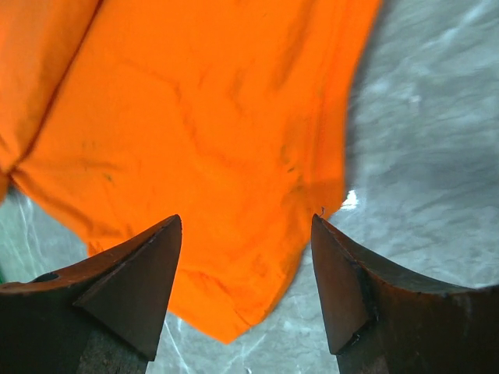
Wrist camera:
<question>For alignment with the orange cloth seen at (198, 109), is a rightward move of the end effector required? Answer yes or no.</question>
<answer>no</answer>
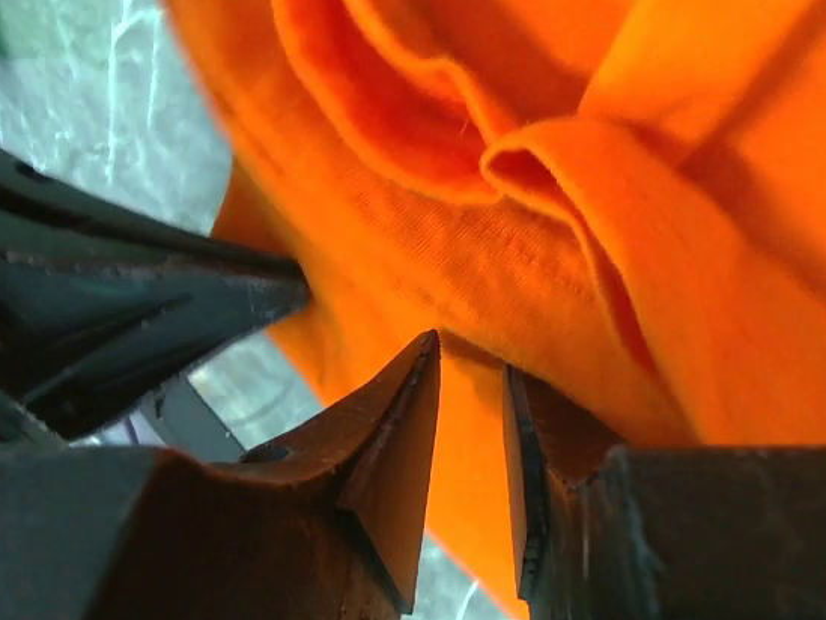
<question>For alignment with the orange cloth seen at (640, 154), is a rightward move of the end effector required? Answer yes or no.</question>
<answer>yes</answer>
